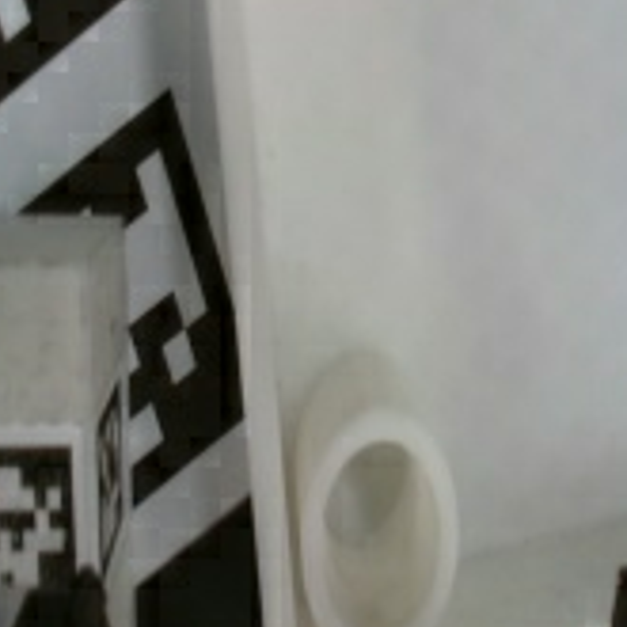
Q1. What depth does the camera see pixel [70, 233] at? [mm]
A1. 129

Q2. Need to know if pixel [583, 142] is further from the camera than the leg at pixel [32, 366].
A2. Yes.

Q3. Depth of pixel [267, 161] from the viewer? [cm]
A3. 14.0

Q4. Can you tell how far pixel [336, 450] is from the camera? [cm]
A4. 12.1

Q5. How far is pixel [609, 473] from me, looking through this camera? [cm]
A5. 15.6

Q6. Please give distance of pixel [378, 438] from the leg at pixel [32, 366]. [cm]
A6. 6.8

